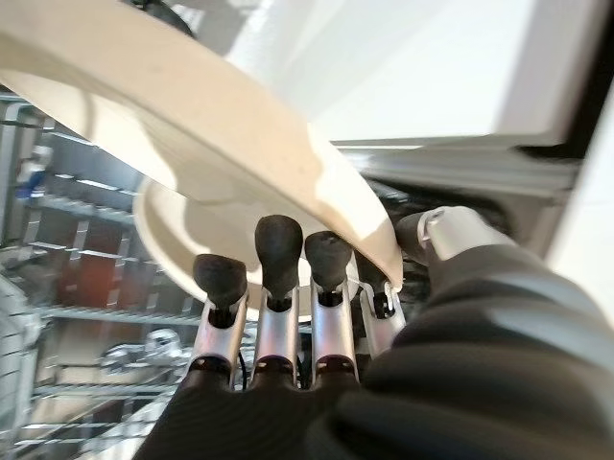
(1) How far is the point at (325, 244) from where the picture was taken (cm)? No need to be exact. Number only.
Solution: 9
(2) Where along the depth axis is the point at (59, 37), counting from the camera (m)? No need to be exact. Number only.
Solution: 0.06
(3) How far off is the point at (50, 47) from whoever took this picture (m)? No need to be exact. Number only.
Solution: 0.06
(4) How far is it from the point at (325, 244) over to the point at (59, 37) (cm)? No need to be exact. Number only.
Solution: 8
